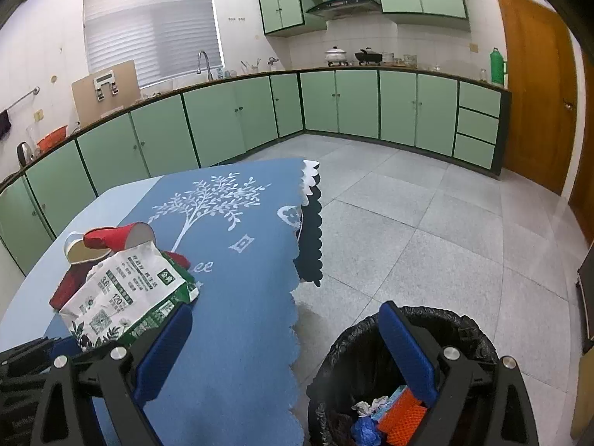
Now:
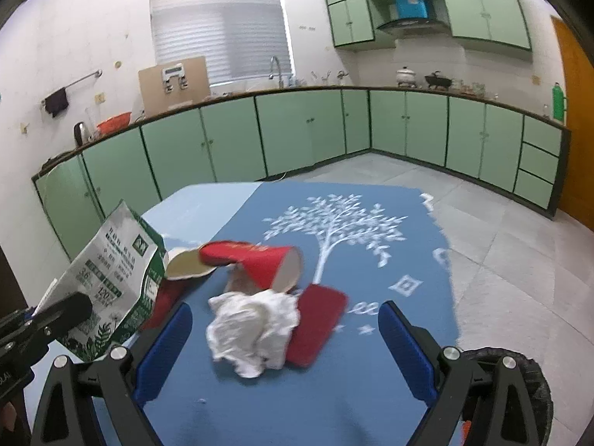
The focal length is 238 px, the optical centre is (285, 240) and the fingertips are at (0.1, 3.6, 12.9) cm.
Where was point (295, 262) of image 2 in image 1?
[143, 234]
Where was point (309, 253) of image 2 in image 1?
[175, 228]
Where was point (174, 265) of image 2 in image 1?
[72, 253]
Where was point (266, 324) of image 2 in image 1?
[99, 285]
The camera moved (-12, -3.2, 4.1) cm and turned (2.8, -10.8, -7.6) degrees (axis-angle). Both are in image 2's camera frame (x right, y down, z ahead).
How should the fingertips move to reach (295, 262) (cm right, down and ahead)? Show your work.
Match in image 1: (143, 234)
Lens distortion: too large to triangulate
Depth by eye ≈ 22.1 cm
Right of the camera = (x - centre x) × depth / focal length = (295 - 285) × 22.1 / 238 = 0.9 cm
Down from the camera = (y - centre y) × depth / focal length = (262 - 240) × 22.1 / 238 = 2.0 cm
From the fingertips = (right, down, depth) - fingertips = (0.9, 2.0, 22.1) - (0.1, 3.6, 12.9) = (0.8, -1.6, 9.2) cm
Between the fingers? no
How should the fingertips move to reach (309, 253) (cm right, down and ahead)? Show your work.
Match in image 1: (175, 228)
Lens distortion: too large to triangulate
Depth by eye ≈ 28.9 cm
Right of the camera = (x - centre x) × depth / focal length = (309 - 285) × 28.9 / 238 = 2.9 cm
Down from the camera = (y - centre y) × depth / focal length = (253 - 240) × 28.9 / 238 = 1.6 cm
From the fingertips = (right, down, depth) - fingertips = (2.9, 1.6, 28.9) - (0.1, 3.6, 12.9) = (2.8, -2.0, 16.0) cm
Between the fingers? no
